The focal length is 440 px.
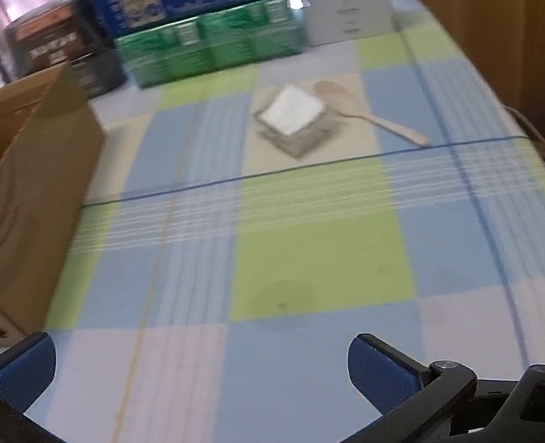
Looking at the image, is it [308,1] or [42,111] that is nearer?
[42,111]

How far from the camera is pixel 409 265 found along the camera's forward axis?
349mm

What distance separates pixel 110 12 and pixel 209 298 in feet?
1.505

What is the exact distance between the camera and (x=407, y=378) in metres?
0.097

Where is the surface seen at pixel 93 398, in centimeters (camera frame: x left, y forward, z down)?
(13.8, 31.6, 14.2)

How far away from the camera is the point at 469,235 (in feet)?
1.164

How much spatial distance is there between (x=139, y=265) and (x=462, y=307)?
0.289 m

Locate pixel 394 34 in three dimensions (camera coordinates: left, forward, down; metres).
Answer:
(-0.191, 0.616, -0.277)

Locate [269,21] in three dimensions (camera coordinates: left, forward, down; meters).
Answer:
(-0.002, 0.586, -0.279)

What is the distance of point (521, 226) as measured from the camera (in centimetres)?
34.6

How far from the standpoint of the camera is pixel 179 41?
60.5cm

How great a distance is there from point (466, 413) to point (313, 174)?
37.7 centimetres

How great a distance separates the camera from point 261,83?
0.595 m

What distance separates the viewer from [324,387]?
11.51 inches

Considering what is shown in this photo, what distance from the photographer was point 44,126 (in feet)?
1.422

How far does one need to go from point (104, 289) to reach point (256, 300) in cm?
15.1

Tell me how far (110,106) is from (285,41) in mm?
290

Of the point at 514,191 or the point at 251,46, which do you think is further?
the point at 251,46

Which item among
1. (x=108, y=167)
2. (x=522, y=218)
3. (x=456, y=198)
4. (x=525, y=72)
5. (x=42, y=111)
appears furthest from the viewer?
(x=525, y=72)

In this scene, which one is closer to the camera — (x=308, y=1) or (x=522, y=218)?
(x=522, y=218)

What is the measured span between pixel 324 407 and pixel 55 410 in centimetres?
21.5

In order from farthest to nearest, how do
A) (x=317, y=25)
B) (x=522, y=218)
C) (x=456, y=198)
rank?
(x=317, y=25) > (x=456, y=198) > (x=522, y=218)

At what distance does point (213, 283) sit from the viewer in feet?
1.246
